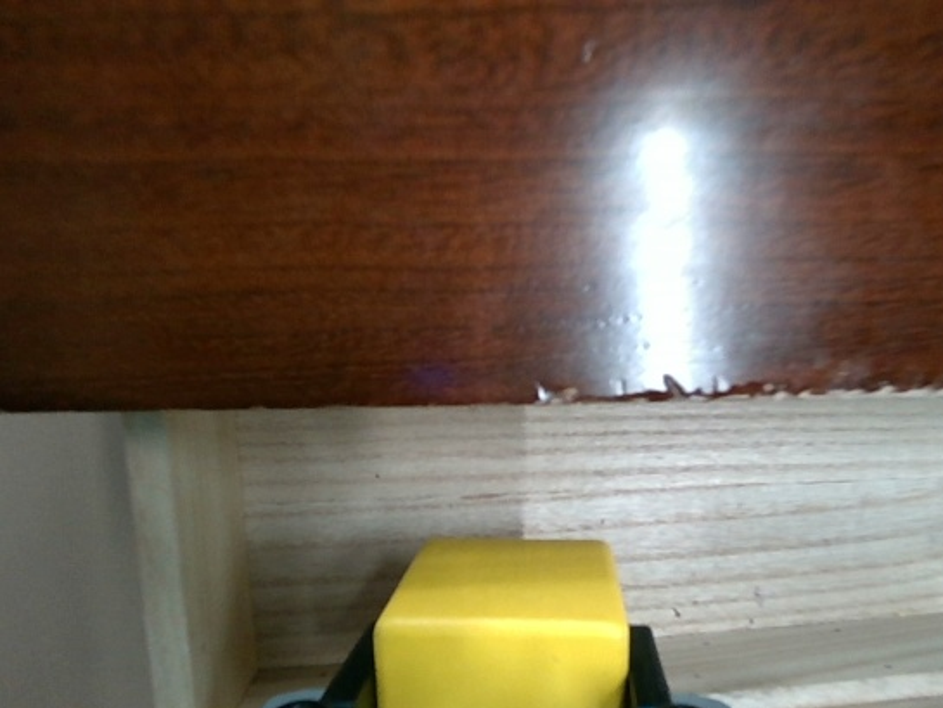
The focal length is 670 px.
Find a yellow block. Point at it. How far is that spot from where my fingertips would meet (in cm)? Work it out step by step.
Where the fingertips would meet: at (513, 662), depth: about 16.4 cm
Yellow block: at (502, 648), depth: about 13.3 cm
Ahead = object depth - fingertip depth = 13.3 - 16.4 = -3.1 cm
Right of the fingertips: about 0.0 cm
Down from the fingertips: about -1.4 cm
Distance = sqrt(ahead^2 + right^2 + down^2) = sqrt((-3.1)^2 + 0.0^2 + (-1.4)^2) = 3.4 cm
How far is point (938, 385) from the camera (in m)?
0.15
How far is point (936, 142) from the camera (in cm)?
14.3
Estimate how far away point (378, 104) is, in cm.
12.7
